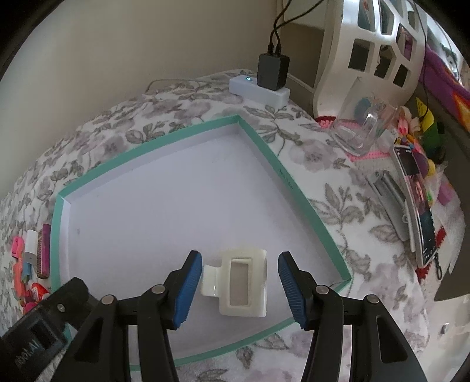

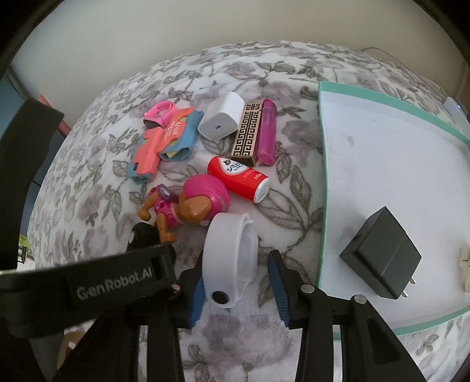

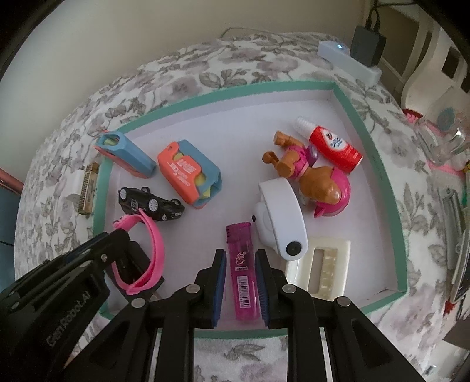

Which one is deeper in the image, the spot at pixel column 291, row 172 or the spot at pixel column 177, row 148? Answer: the spot at pixel column 177, row 148
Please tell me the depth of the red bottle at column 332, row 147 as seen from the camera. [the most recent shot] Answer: approximately 14.1 cm
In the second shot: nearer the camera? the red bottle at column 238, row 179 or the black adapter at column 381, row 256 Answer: the black adapter
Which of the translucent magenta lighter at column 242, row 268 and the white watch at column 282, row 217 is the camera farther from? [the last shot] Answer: the translucent magenta lighter
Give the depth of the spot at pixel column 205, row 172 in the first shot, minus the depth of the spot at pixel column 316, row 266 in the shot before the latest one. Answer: 8.9 cm
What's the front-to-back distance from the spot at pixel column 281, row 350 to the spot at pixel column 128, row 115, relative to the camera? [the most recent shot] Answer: approximately 12.1 cm
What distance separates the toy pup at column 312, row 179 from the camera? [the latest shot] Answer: approximately 11.9 cm
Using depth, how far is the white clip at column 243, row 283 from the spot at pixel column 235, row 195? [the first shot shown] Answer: approximately 9.6 cm
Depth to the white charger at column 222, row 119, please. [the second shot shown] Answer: approximately 15.8 cm
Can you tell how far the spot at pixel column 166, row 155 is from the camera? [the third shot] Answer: approximately 16.3 cm
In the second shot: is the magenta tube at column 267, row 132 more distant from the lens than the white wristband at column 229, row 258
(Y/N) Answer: Y
